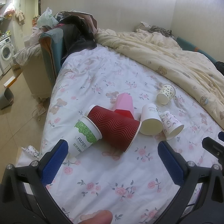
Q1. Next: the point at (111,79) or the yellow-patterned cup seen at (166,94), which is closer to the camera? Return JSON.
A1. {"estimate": "yellow-patterned cup seen at (166,94)"}

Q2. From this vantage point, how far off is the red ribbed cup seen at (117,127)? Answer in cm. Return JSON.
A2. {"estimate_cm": 22.6}

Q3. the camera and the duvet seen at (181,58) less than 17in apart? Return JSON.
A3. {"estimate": false}

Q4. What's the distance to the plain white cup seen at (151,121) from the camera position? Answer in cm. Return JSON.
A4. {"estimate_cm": 26.5}

